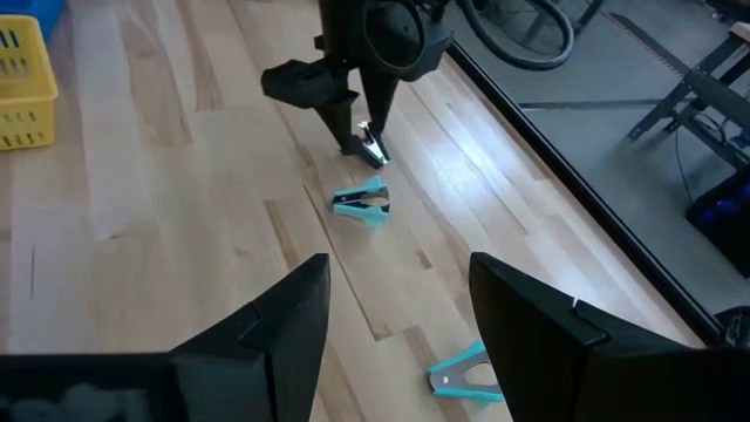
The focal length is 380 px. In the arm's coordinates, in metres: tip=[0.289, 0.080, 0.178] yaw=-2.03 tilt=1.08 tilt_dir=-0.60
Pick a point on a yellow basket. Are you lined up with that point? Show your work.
Yellow basket: pixel (27, 76)
Spot straight below the gripper: (315, 421)
Error right in the picture ≈ -0.293 m
Error up in the picture ≈ 0.259 m
Picture right, in the arm's axes = (cos(yaw), sin(yaw)) = (cos(-2.03), sin(-2.03)) = (-0.443, -0.896)
Picture up, in the arm's axes = (-sin(yaw), cos(yaw)) = (0.896, -0.443)
Move = error right × picture right + error up × picture up = -0.293 × (-0.443, -0.896) + 0.259 × (0.896, -0.443) = (0.362, 0.148) m
Target = tip + move = (0.289, 0.080) + (0.362, 0.148) = (0.651, 0.228) m
Length of the move = √(0.362² + 0.148²) = 0.391 m
Lined up (within 0.02 m)? 0.391 ≥ 0.02, so no
